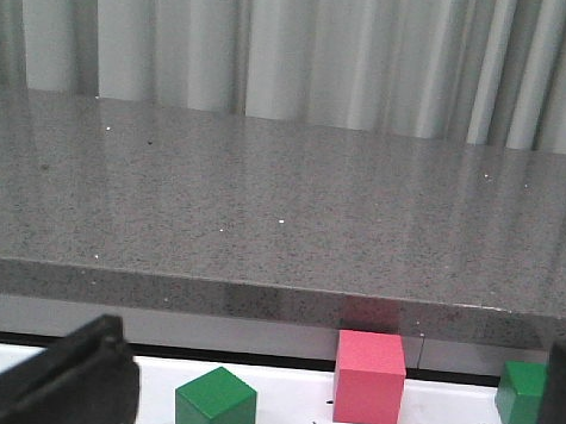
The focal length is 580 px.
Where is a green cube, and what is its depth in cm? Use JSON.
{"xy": [216, 406], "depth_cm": 46.1}
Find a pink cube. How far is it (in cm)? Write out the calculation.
Position in the image: (369, 374)
Edge pixels: (365, 422), (373, 334)
Size in the image = √((373 - 365)² + (422 - 334)²) = 88 px
True size ≈ 8.0 cm
Depth = focal length × true size / size in the image = 580 × 8.0 / 88 = 52.7 cm
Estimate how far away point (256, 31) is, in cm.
106.6
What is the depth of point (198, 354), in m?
0.593
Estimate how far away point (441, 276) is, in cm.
60.7
